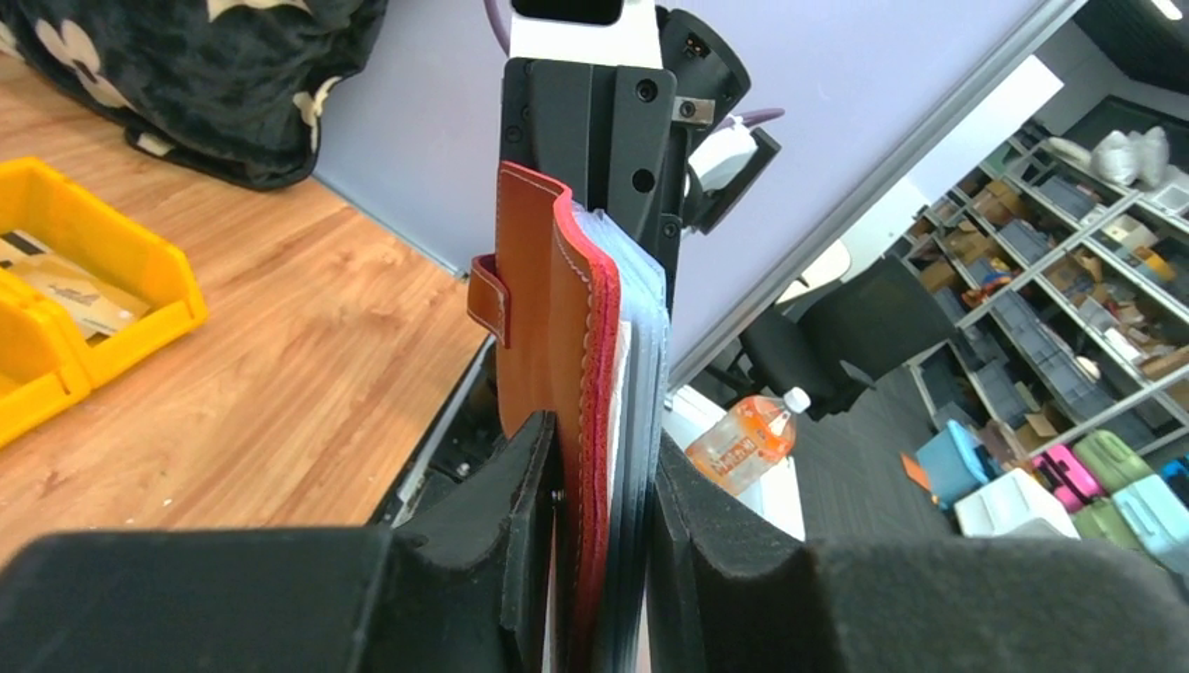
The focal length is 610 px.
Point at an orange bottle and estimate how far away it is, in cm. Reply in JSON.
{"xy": [745, 445], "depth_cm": 81.5}
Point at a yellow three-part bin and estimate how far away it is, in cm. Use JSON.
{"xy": [55, 365], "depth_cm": 43.5}
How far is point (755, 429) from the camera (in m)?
0.808
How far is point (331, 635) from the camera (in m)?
0.031
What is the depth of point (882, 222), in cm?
368.4
